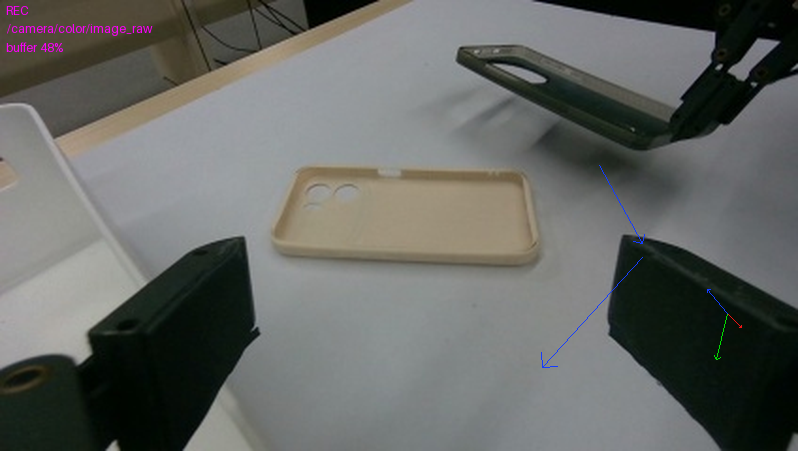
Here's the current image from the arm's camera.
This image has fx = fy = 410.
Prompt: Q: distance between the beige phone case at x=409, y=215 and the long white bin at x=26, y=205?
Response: 0.231 meters

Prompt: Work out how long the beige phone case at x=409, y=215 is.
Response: 0.170 meters

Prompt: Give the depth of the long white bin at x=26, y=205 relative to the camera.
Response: 0.241 meters

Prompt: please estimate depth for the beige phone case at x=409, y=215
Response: 0.279 meters

